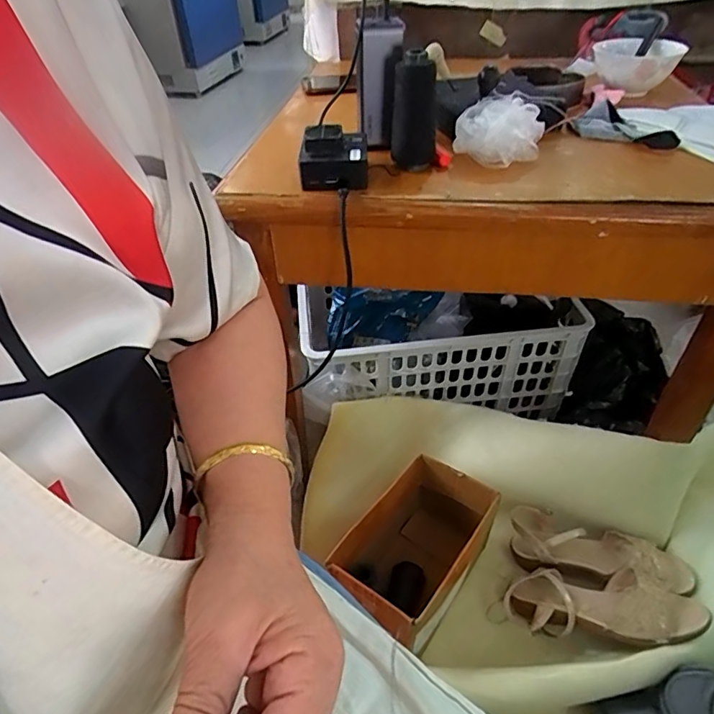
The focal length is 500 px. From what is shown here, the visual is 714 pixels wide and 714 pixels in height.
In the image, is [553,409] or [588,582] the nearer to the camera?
[588,582]

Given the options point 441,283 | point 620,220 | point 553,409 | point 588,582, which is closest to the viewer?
point 620,220

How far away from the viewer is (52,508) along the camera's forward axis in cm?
17.3

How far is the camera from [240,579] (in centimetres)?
22.8

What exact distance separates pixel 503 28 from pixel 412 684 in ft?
3.50

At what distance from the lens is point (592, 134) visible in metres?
0.62

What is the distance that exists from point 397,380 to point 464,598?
1.180ft

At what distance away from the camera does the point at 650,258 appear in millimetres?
510

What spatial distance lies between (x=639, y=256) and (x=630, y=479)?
38.7cm

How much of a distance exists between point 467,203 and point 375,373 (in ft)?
1.30

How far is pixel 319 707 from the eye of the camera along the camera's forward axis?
8.00 inches

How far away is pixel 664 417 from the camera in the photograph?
64.1cm

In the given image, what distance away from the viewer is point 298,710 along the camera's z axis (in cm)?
19.8

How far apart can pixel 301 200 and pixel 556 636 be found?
67.5 cm

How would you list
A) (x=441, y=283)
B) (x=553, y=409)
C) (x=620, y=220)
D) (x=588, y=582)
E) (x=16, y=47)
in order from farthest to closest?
(x=553, y=409) → (x=588, y=582) → (x=441, y=283) → (x=620, y=220) → (x=16, y=47)

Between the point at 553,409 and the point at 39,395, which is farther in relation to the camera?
the point at 553,409

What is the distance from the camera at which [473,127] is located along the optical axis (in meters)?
0.55

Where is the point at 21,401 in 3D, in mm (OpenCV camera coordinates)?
(-119, 16, 178)

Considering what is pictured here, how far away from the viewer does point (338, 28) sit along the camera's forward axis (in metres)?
0.96

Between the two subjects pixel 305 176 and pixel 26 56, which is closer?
pixel 26 56

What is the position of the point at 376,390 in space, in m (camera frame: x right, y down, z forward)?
(0.034, 0.057, 0.855)

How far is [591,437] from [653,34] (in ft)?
2.10

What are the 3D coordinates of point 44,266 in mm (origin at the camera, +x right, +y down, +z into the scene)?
(-107, -31, 173)
